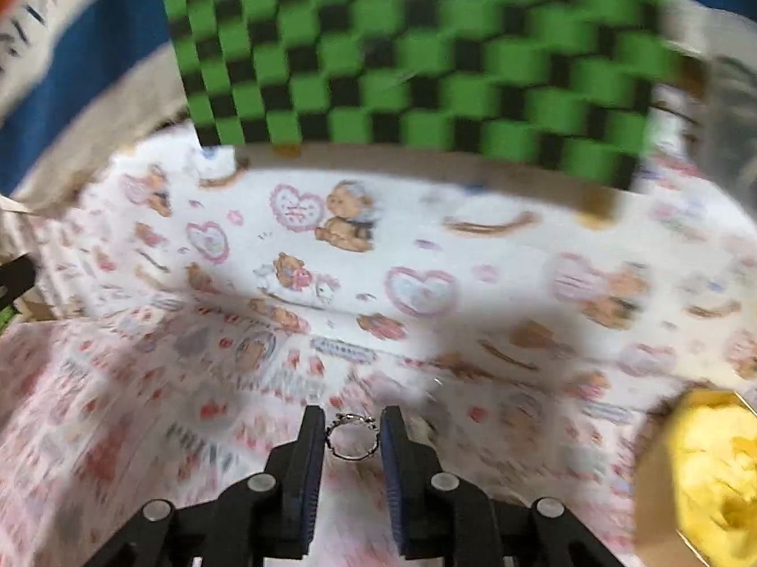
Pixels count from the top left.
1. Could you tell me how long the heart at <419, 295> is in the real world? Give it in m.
Measured along its longest side, the heart at <419, 295> is about 0.035 m.
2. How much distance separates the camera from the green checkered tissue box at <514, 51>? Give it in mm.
The green checkered tissue box at <514, 51> appears at a camera distance of 65 mm.
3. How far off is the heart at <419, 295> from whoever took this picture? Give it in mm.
Relative to the camera, the heart at <419, 295> sits at a depth of 167 mm.
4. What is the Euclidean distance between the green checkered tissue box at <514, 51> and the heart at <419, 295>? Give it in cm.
In the real scene, the green checkered tissue box at <514, 51> and the heart at <419, 295> are separated by 11.9 cm, point to point.
